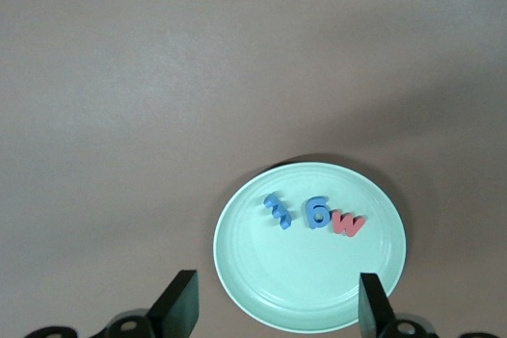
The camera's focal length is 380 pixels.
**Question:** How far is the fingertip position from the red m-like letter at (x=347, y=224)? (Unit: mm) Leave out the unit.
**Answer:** 238

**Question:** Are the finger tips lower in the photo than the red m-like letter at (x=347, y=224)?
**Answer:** yes

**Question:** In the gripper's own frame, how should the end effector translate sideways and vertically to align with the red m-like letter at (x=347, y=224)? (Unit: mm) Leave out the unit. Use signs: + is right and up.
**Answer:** (58, -29)

